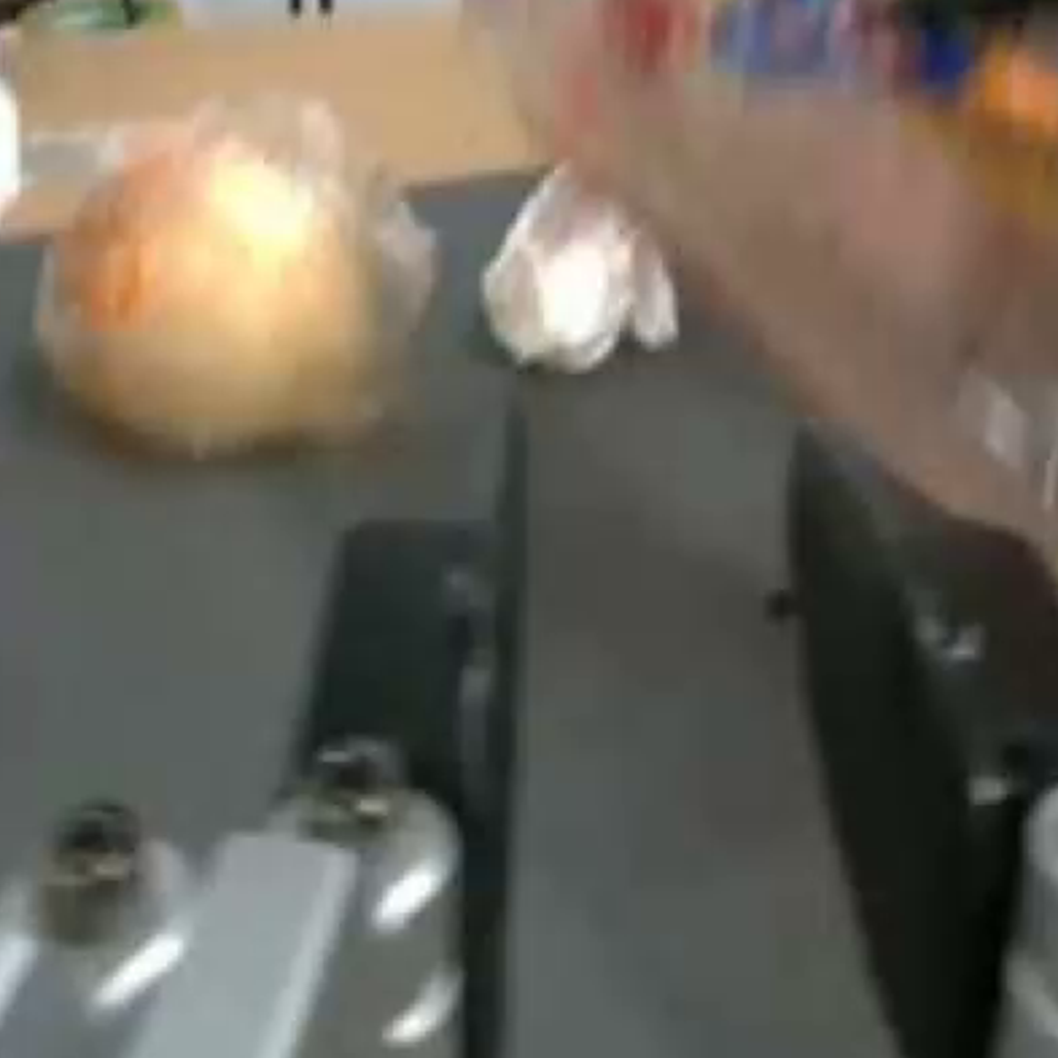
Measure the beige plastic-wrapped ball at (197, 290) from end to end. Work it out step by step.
Actual span ≈ 9.6 cm
Edge pixels: (57, 240), (399, 363)
Span in pixels = sqrt((399 - 57)^2 + (363 - 240)^2) = 363 px
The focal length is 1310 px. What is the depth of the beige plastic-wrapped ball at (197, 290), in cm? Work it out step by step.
Distance = focal length * actual span / span in pixels = 1310 * 9.6 / 363 = 34.6 cm
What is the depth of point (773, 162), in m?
0.27
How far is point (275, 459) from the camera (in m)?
0.36
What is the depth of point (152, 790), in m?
0.27
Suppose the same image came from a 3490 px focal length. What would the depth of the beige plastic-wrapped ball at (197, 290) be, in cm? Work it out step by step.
Distance = focal length * actual span / span in pixels = 3490 * 9.6 / 363 = 92.3 cm
